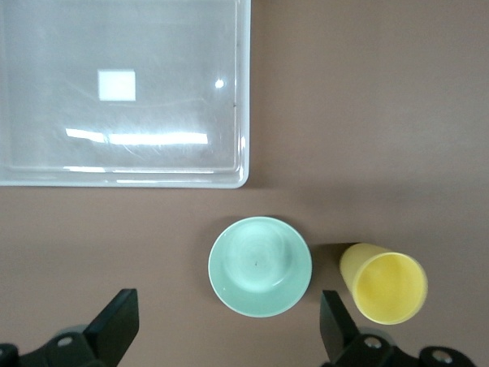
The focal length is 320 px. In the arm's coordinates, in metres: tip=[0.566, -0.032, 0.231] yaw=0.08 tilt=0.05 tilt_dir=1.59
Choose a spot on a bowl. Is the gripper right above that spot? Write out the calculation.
Bowl: at (259, 260)
Going straight down, the gripper lands at: (240, 232)
Error right in the image: about 0.023 m
Error up in the image: about -0.036 m
Image right, in the arm's axes = (cos(yaw), sin(yaw)) = (cos(0.08), sin(0.08)) = (0.997, 0.080)
Image up, in the arm's axes = (-sin(yaw), cos(yaw)) = (-0.080, 0.997)
Move = error right * image right + error up * image up = 0.023 * (0.997, 0.080) + (-0.036) * (-0.080, 0.997) = (0.026, -0.034) m
Target = tip + move = (0.566, -0.032) + (0.026, -0.034) = (0.592, -0.066) m
Distance to move = sqrt(0.026^2 + (-0.034)^2) = 0.043 m
Lined up (within 0.02 m)? 0.043 >= 0.02, so no
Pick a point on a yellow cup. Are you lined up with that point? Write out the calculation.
Yellow cup: at (386, 280)
Going straight down, the gripper lands at: (240, 232)
Error right in the image: about 0.176 m
Error up in the image: about -0.060 m
Image right, in the arm's axes = (cos(yaw), sin(yaw)) = (cos(0.08), sin(0.08)) = (0.997, 0.080)
Image up, in the arm's axes = (-sin(yaw), cos(yaw)) = (-0.080, 0.997)
Move = error right * image right + error up * image up = 0.176 * (0.997, 0.080) + (-0.060) * (-0.080, 0.997) = (0.180, -0.046) m
Target = tip + move = (0.566, -0.032) + (0.180, -0.046) = (0.746, -0.078) m
Distance to move = sqrt(0.180^2 + (-0.046)^2) = 0.186 m
Lined up (within 0.02 m)? 0.186 >= 0.02, so no
